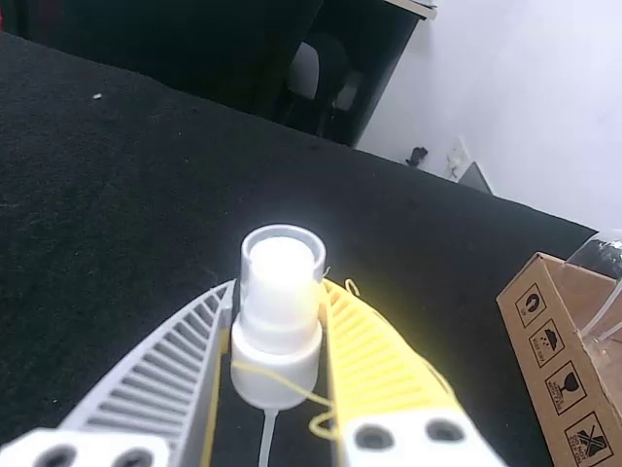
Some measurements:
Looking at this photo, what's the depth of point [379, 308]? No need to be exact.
29 centimeters
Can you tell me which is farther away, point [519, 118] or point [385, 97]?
Point [385, 97]
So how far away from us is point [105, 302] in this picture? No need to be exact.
23 centimeters
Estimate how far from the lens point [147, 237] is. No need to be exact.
27 centimeters
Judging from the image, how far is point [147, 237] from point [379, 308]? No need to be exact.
15 centimeters
